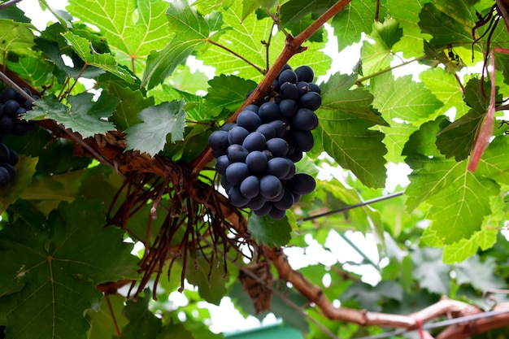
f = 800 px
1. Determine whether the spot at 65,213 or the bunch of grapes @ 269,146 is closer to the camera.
bunch of grapes @ 269,146
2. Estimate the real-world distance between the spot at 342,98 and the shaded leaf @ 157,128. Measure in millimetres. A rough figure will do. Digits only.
183
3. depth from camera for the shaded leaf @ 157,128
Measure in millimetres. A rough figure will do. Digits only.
764
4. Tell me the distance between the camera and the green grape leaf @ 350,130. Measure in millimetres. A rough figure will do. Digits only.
822
